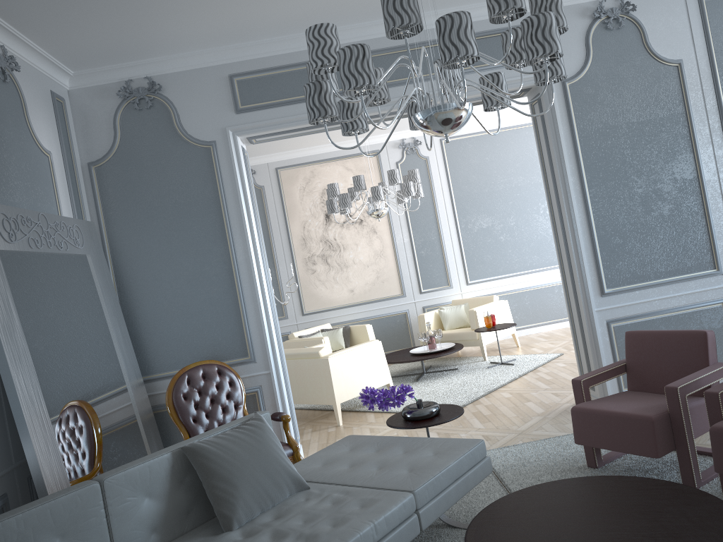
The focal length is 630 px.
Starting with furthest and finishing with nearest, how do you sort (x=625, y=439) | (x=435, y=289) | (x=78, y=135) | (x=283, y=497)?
(x=435, y=289)
(x=78, y=135)
(x=625, y=439)
(x=283, y=497)

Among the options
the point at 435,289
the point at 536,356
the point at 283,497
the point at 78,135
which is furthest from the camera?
the point at 435,289

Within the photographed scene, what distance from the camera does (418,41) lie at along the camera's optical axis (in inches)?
160

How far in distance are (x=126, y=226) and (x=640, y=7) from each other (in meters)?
3.64

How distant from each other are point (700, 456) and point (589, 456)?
1.68ft

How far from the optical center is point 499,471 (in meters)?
3.34

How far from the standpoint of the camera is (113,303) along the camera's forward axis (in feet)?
12.4

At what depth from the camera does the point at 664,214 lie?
412cm

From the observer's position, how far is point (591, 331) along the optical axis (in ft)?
13.4

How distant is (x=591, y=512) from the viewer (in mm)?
2177

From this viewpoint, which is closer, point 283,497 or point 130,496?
point 130,496

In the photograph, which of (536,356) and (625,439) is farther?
(536,356)

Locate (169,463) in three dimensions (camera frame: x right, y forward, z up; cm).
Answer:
(-71, 233, -76)

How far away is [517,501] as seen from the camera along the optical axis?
2382 millimetres

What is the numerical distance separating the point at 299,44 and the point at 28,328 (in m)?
2.37

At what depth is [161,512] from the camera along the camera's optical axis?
7.47 ft

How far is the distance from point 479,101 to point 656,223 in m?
1.42

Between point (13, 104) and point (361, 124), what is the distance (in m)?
1.90

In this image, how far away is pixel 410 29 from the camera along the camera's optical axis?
201 cm

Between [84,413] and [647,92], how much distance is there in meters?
3.87

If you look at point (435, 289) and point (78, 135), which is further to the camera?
point (435, 289)

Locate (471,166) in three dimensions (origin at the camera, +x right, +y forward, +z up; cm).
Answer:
(137, 775, 116)

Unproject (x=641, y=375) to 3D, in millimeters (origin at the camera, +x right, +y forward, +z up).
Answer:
(1449, 3241, -596)
